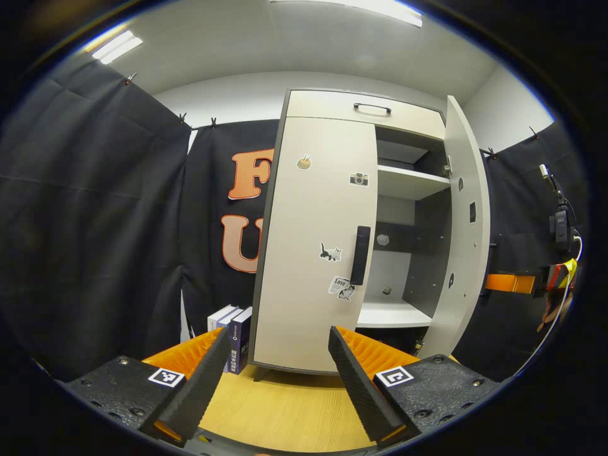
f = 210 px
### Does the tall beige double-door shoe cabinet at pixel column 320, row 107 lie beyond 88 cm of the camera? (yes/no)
No

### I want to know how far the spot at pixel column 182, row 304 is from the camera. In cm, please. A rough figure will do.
102

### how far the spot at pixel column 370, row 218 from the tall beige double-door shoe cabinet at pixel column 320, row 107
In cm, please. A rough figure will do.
39

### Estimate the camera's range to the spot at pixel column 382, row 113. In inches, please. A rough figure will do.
19

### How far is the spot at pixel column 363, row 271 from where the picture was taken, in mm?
424

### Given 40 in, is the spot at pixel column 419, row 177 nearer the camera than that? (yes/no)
Yes

